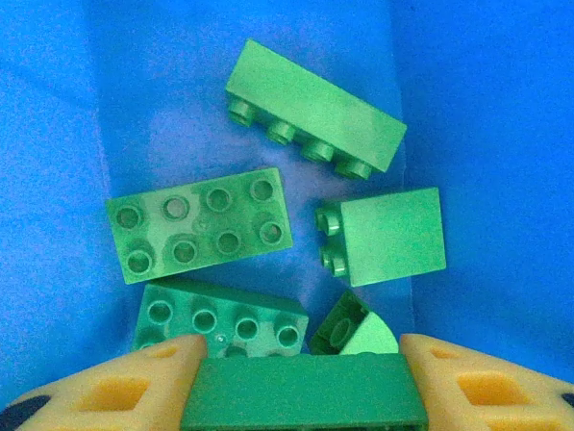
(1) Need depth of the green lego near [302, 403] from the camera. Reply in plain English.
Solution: Roughly 2.8 in from the viewpoint.
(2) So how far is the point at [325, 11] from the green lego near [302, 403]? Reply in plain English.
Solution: Estimated: 5.9 in.
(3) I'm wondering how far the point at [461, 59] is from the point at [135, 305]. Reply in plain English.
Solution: About 6.0 in apart.
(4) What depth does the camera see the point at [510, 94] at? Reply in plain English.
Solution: About 4.0 in.
